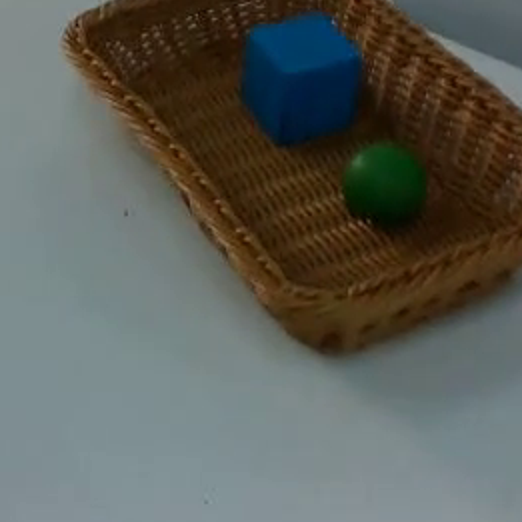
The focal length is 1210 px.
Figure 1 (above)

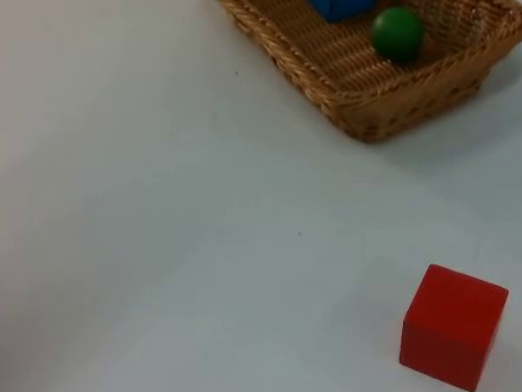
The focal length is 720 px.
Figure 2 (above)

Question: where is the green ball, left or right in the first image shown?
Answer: right

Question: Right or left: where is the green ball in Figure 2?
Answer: right

